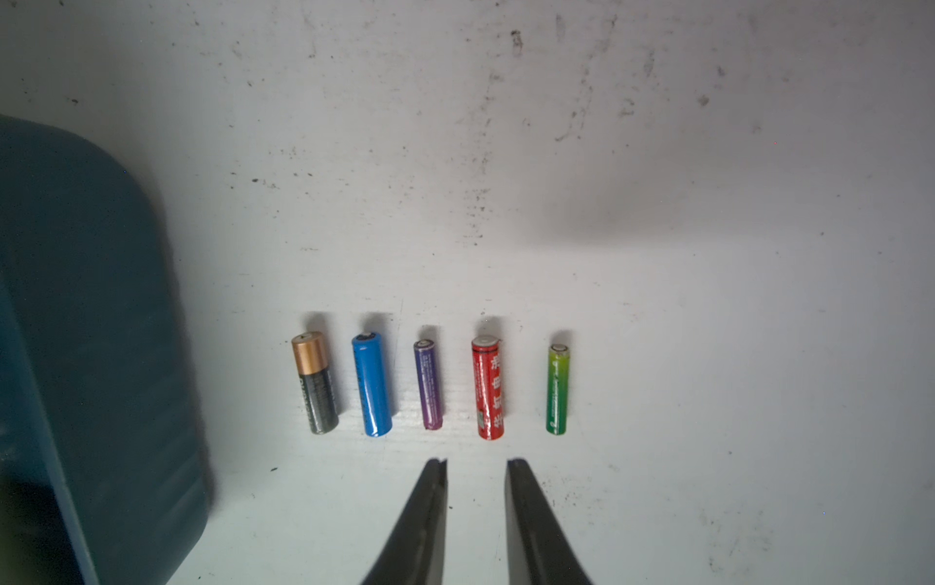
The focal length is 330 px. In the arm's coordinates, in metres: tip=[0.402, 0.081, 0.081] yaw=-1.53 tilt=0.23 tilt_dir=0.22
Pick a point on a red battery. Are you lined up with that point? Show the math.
Red battery: pixel (485, 346)
Where the gripper would land: (474, 372)
Gap right in the image ≈ 0.005 m
Gap up in the image ≈ 0.013 m
Image right, in the arm's axes = (cos(yaw), sin(yaw)) = (cos(-1.53), sin(-1.53)) = (0.041, -0.999)
Image up, in the arm's axes = (-sin(yaw), cos(yaw)) = (0.999, 0.041)
Move = gap right · image right + gap up · image up = 0.005 · (0.041, -0.999) + 0.013 · (0.999, 0.041) = (0.013, -0.004) m
Goal = tip + move = (0.402, 0.081) + (0.013, -0.004) = (0.415, 0.077) m
Distance to move = √(0.013² + (-0.004)²) = 0.014 m
Lined up (within 0.02 m)? 0.014 < 0.02, so yes
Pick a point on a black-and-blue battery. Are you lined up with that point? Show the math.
Black-and-blue battery: pixel (368, 348)
Where the gripper would land: (474, 372)
Gap right in the image ≈ -0.051 m
Gap up in the image ≈ 0.011 m
Image right, in the arm's axes = (cos(yaw), sin(yaw)) = (cos(-1.53), sin(-1.53)) = (0.041, -0.999)
Image up, in the arm's axes = (-sin(yaw), cos(yaw)) = (0.999, 0.041)
Move = gap right · image right + gap up · image up = -0.051 · (0.041, -0.999) + 0.011 · (0.999, 0.041) = (0.009, 0.051) m
Goal = tip + move = (0.402, 0.081) + (0.009, 0.051) = (0.411, 0.132) m
Distance to move = √(0.009² + 0.051²) = 0.052 m
Lined up (within 0.02 m)? 0.052 ≥ 0.02, so no
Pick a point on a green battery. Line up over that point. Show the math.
Green battery: pixel (556, 415)
Where the gripper would land: (474, 372)
Gap right in the image ≈ 0.041 m
Gap up in the image ≈ -0.023 m
Image right, in the arm's axes = (cos(yaw), sin(yaw)) = (cos(-1.53), sin(-1.53)) = (0.041, -0.999)
Image up, in the arm's axes = (-sin(yaw), cos(yaw)) = (0.999, 0.041)
Move = gap right · image right + gap up · image up = 0.041 · (0.041, -0.999) + (-0.023) · (0.999, 0.041) = (-0.021, -0.042) m
Goal = tip + move = (0.402, 0.081) + (-0.021, -0.042) = (0.381, 0.039) m
Distance to move = √((-0.021)² + (-0.042)²) = 0.047 m
Lined up to begin with (within 0.02 m)? 0.047 ≥ 0.02, so no
